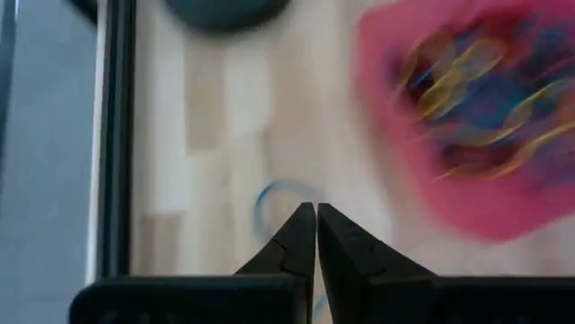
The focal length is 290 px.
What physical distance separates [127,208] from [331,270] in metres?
0.253

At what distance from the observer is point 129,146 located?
291 mm

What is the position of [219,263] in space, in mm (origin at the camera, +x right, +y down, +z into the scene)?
(-63, 88, 259)

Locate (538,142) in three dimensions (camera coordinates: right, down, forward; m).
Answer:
(0.227, -0.020, 0.263)

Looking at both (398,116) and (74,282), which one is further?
(74,282)

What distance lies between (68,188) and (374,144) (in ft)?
4.398

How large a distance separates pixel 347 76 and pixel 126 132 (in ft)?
0.754

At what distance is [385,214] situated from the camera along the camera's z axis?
26.1 centimetres

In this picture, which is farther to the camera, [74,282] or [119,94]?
[74,282]

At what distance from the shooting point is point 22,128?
1.256m

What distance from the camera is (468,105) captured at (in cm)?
27.4

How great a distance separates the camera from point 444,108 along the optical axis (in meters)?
0.276

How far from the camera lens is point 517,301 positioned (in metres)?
0.035

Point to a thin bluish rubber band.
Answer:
[267,200]

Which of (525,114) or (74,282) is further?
(74,282)

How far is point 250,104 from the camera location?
296 millimetres

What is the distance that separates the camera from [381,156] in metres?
0.273

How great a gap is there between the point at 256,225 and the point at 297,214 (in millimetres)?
181
